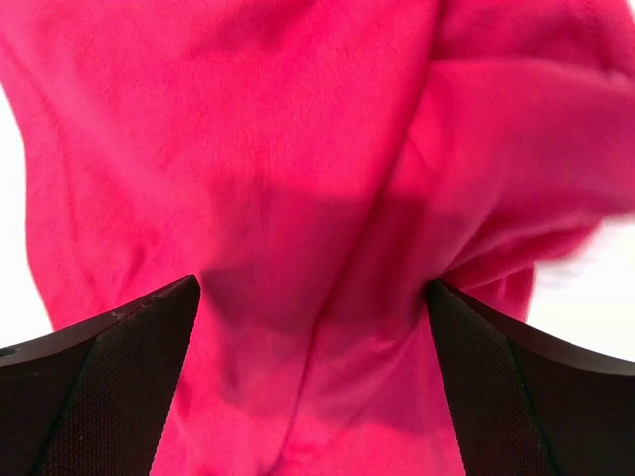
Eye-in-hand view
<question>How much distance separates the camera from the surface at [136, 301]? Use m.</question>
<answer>0.113 m.</answer>
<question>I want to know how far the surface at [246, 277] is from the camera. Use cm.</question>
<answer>13.6 cm.</answer>
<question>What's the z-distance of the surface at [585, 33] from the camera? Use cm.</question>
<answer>10.9 cm.</answer>
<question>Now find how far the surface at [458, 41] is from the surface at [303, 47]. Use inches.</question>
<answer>1.8 in.</answer>
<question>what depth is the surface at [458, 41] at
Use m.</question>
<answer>0.115 m.</answer>
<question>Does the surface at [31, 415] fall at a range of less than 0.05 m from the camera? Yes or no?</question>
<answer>No.</answer>
